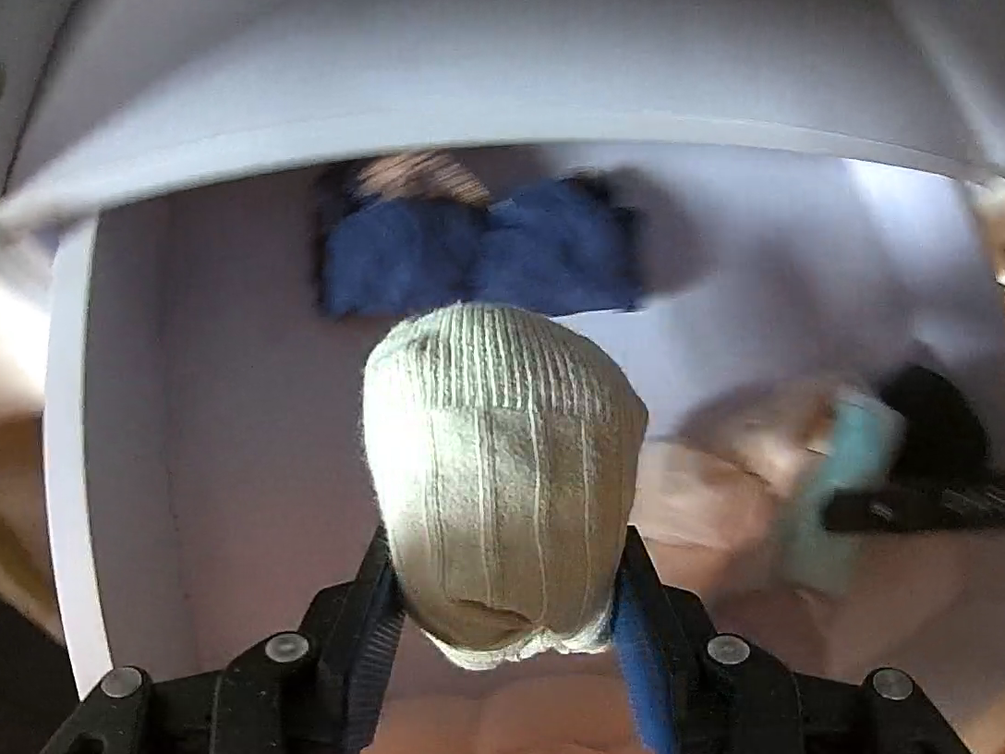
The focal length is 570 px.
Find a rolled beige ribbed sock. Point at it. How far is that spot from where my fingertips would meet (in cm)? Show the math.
Where the fingertips would meet: at (502, 534), depth ~ 13.1 cm
Rolled beige ribbed sock: at (503, 474), depth ~ 9.2 cm
Ahead = object depth - fingertip depth = 9.2 - 13.1 = -3.9 cm
Right of the fingertips ~ 0.0 cm
Down from the fingertips ~ -2.0 cm
Distance = sqrt(ahead**2 + right**2 + down**2) = sqrt((-3.9)**2 + 0.0**2 + (-2.0)**2) = 4.4 cm
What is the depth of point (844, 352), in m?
0.313
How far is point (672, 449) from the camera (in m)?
0.250
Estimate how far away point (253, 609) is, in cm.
22.3
